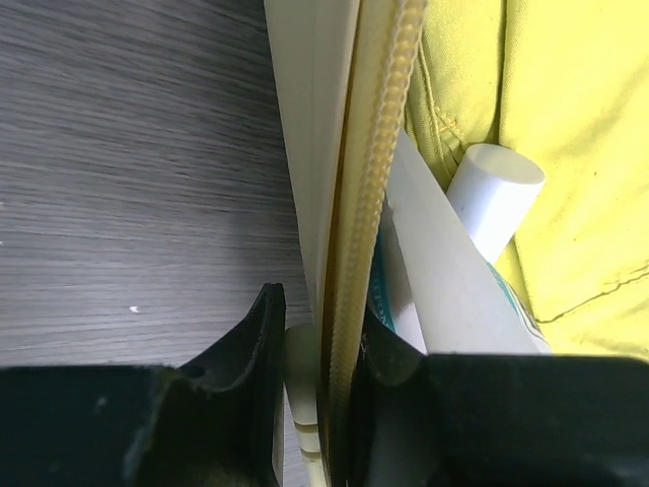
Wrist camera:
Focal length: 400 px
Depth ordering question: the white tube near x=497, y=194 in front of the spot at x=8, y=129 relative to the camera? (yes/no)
No.

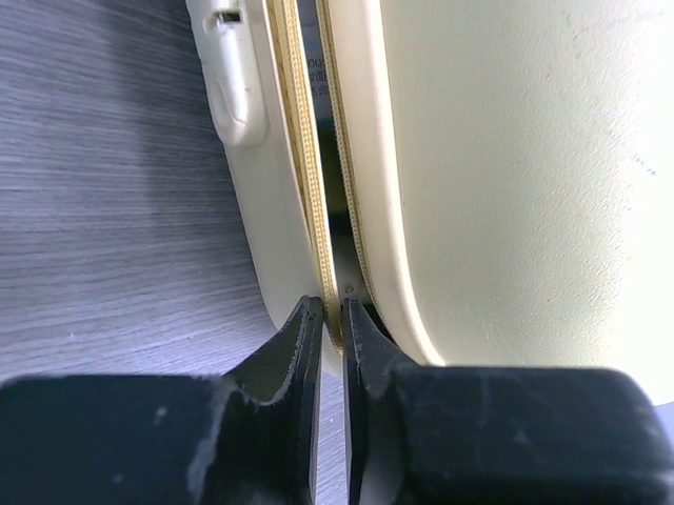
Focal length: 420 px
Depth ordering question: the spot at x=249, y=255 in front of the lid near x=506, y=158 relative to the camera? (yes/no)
No.

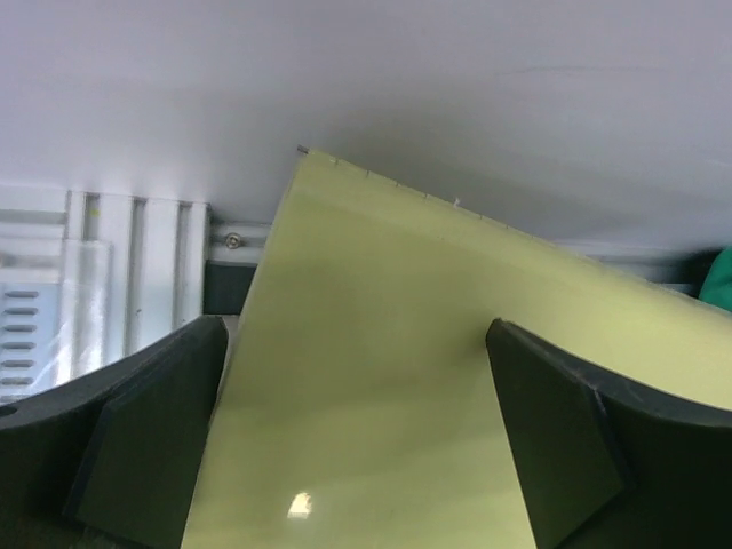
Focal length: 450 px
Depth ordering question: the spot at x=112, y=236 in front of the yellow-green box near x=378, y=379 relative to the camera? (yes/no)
No.

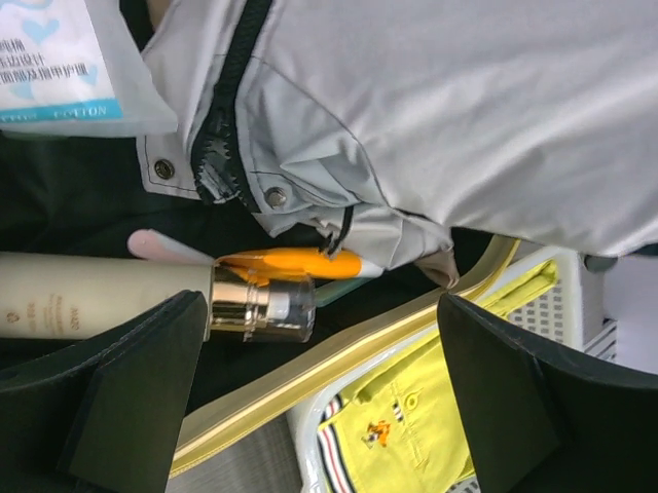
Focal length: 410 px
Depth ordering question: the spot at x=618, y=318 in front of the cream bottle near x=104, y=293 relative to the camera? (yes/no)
No.

